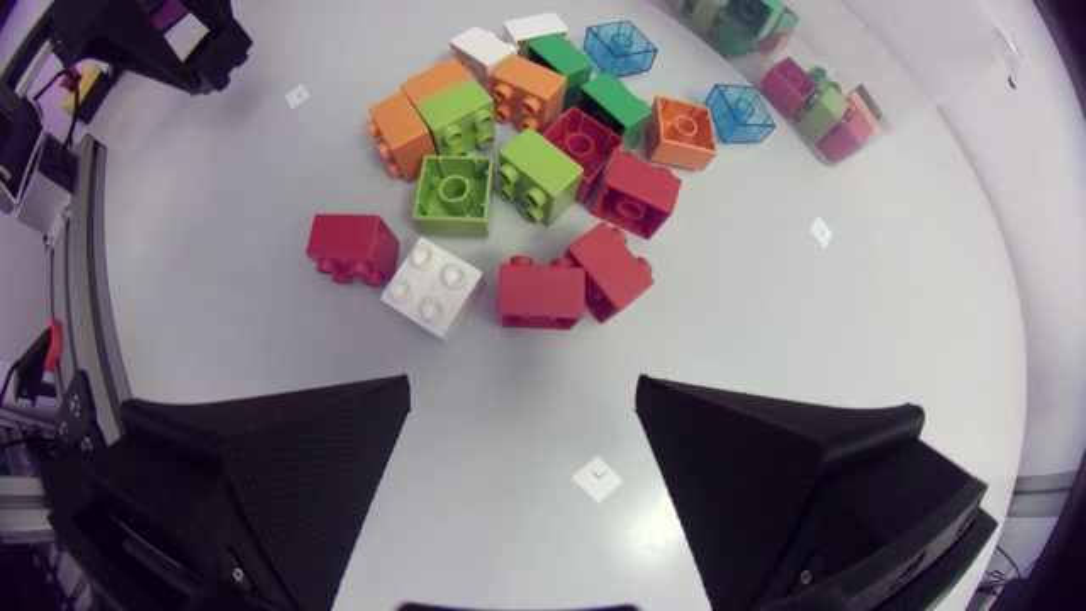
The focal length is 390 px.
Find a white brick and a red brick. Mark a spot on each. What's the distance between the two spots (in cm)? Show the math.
White brick: pixel (431, 284), depth ≈ 15.3 cm
Red brick: pixel (353, 246), depth ≈ 14.2 cm
Offset in the image plane ≈ 3.4 cm
Depth offset = 15.3 - 14.2 = 1.1 cm
Distance = √(offset in the image plane² + depth offset²) = √(3.4² + 1.1²) = 3.6 cm
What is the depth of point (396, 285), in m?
0.150
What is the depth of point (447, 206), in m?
0.163
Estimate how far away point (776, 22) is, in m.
0.157
